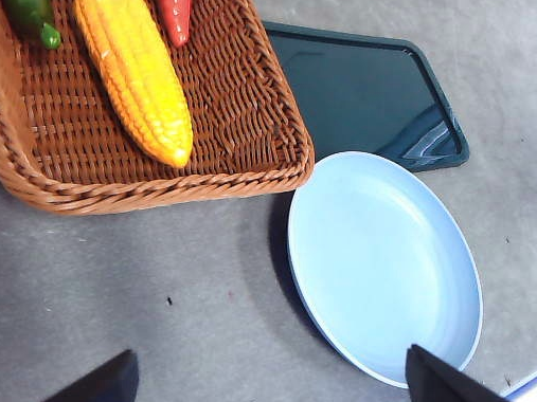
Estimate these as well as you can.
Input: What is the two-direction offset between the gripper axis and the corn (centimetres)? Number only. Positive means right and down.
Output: -8.5, -6.8
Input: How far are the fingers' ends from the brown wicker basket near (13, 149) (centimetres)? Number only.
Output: 17.9
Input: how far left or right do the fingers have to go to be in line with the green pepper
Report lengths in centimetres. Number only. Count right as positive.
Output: -15.0
